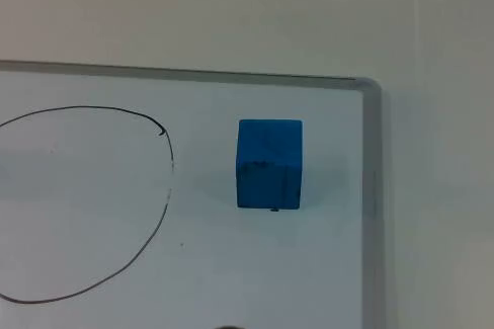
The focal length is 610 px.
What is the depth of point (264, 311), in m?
0.42
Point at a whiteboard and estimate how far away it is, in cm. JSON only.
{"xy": [60, 194], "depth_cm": 49.7}
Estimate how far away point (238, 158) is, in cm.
44.9
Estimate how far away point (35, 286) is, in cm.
44.0
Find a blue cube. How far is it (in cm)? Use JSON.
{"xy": [269, 144], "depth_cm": 45.8}
